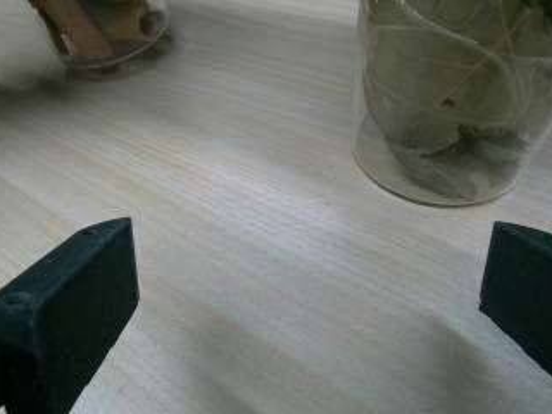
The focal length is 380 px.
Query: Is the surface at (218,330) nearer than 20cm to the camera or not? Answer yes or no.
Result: yes
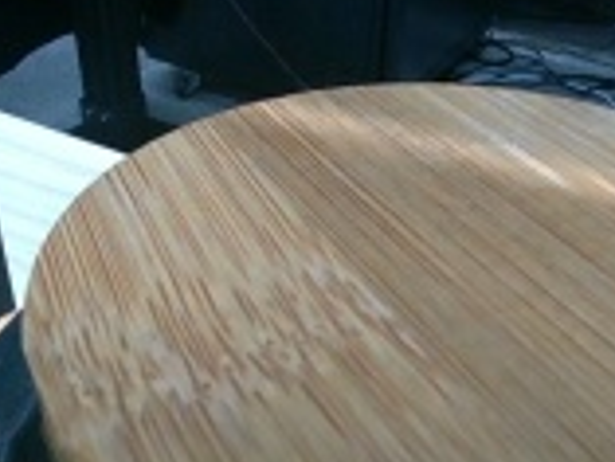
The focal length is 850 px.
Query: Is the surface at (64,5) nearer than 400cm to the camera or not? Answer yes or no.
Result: yes
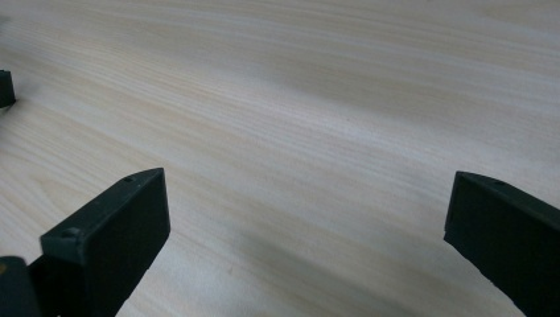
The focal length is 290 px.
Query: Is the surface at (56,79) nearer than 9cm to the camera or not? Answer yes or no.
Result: no
